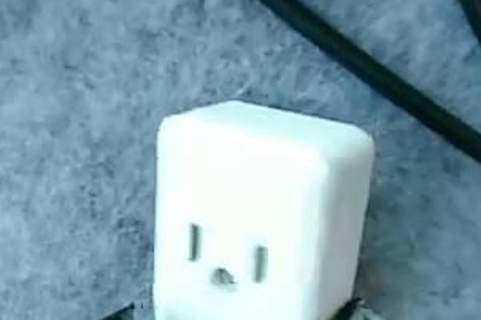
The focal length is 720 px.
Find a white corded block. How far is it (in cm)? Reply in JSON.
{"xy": [264, 186], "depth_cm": 10.5}
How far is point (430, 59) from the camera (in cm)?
12.7
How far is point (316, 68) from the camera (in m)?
0.132
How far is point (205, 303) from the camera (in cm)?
11.8
